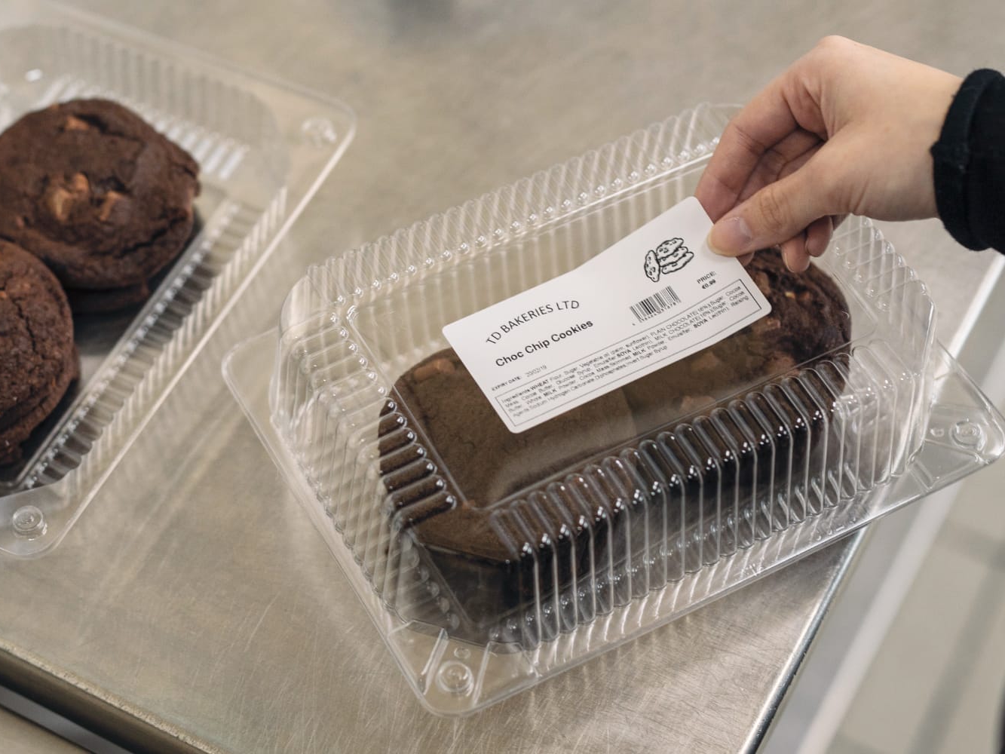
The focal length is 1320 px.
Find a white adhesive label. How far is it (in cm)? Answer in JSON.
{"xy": [608, 318], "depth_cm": 40.3}
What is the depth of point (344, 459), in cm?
43.1
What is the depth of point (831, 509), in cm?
42.5
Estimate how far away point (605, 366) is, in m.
0.398
